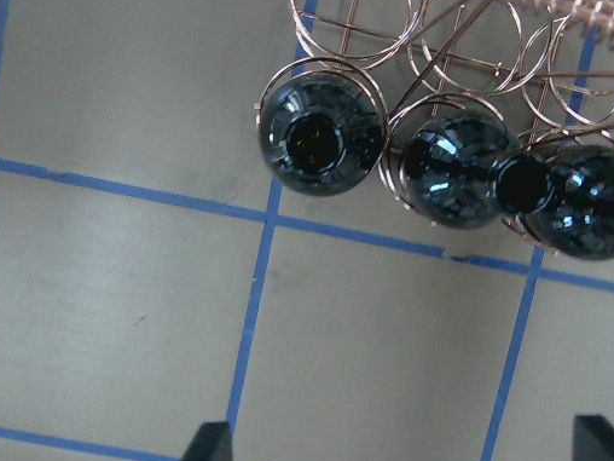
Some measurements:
> Is the wine bottle located at (320, 125) at a distance of less than 24 cm from the tips of the gripper fingers? Yes or no?
yes
